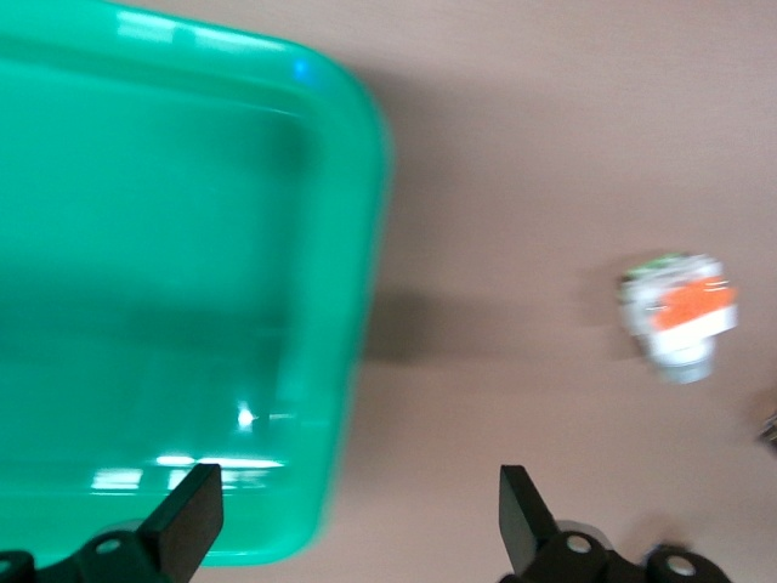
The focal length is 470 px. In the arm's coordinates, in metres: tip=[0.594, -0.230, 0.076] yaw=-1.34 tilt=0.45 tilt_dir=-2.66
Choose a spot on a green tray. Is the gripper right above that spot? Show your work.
Green tray: pixel (196, 169)
Where the gripper would land: (354, 378)
Offset right in the picture: about -0.055 m
Offset up in the picture: about 0.088 m
Picture right, in the arm's axes = (cos(yaw), sin(yaw)) = (cos(-1.34), sin(-1.34)) = (0.229, -0.973)
Picture up, in the arm's axes = (-sin(yaw), cos(yaw)) = (0.973, 0.229)
Move = offset right * picture right + offset up * picture up = -0.055 * (0.229, -0.973) + 0.088 * (0.973, 0.229) = (0.073, 0.074) m
Target = tip + move = (0.594, -0.230) + (0.073, 0.074) = (0.667, -0.156) m
Length of the move = sqrt(0.073^2 + 0.074^2) = 0.104 m
Lined up (within 0.02 m)? 0.104 >= 0.02, so no
